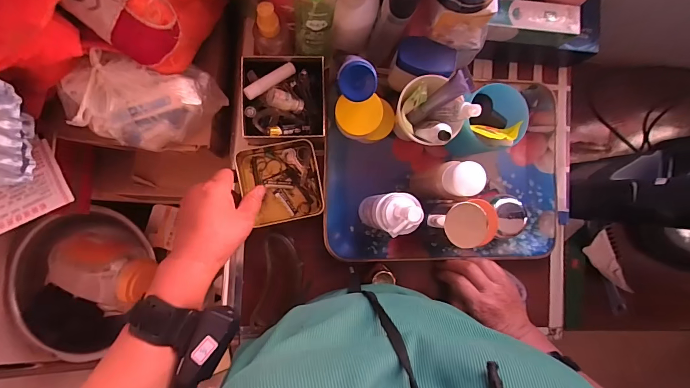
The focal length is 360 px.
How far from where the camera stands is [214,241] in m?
0.353

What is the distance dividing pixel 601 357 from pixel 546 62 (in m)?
0.959

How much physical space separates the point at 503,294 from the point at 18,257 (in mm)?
893

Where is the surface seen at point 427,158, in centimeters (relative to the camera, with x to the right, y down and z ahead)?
(11.7, -5.0, 50.7)

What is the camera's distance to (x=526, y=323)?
1.522 ft

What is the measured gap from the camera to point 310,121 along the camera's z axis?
465 mm

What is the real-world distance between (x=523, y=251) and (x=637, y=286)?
0.868m

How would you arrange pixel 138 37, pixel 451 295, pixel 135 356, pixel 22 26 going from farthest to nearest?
pixel 451 295 → pixel 138 37 → pixel 135 356 → pixel 22 26

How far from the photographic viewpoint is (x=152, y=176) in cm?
54.4

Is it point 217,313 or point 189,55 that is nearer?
point 217,313

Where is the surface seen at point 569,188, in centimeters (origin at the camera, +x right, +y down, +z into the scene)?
(31.7, -0.8, 50.2)

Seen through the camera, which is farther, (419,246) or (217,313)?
(419,246)

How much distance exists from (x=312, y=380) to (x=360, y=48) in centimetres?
41.4

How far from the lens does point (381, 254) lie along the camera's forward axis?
482 millimetres

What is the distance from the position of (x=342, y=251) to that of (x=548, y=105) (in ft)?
1.167

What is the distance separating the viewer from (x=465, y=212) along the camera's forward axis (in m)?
0.326

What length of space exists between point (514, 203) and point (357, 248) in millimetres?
213

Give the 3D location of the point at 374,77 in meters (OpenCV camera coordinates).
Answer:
(0.028, -0.109, 0.334)

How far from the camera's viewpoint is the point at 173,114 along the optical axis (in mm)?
390

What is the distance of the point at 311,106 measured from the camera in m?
0.468

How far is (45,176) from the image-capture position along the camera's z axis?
44.1cm

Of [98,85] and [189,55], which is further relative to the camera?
[189,55]

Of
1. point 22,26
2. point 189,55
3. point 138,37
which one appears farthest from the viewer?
point 189,55
